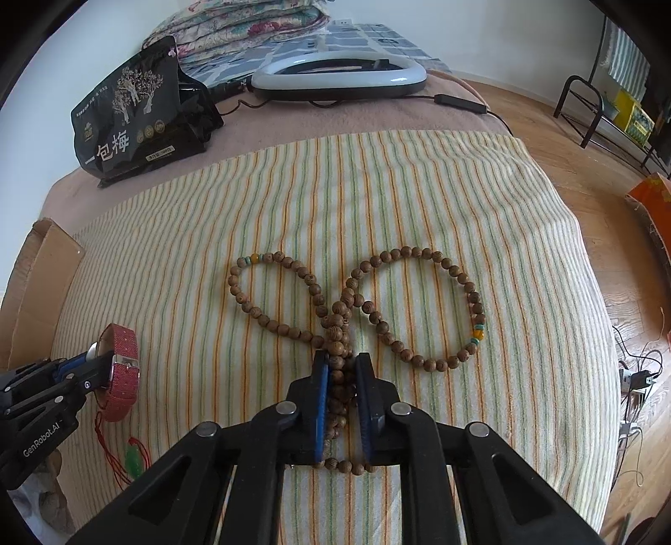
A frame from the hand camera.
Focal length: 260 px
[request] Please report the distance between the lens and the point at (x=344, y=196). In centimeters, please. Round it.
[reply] roughly 17 cm
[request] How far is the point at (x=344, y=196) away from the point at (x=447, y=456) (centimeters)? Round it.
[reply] roughly 16 cm
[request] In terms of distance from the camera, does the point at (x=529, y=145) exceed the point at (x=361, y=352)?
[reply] yes
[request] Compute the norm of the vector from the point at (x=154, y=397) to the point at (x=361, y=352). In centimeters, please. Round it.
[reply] roughly 13 cm
